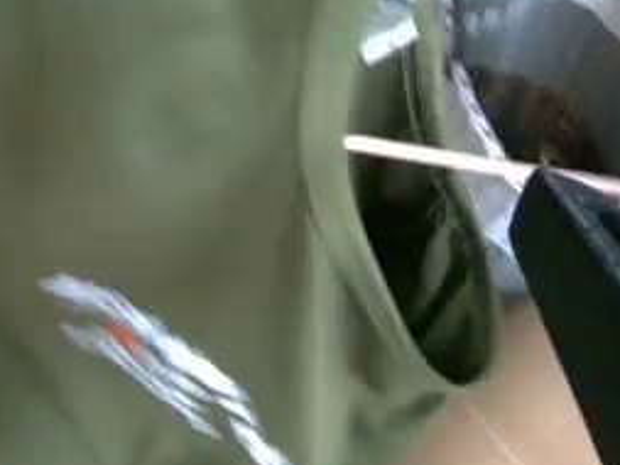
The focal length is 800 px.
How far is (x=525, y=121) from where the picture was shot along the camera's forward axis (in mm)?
1402

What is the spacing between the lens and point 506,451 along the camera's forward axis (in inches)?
47.04

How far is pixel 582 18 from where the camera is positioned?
126.4 cm

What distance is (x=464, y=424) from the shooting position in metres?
1.209

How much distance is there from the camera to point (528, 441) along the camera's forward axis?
120.2cm

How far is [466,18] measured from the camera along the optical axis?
129.4 centimetres
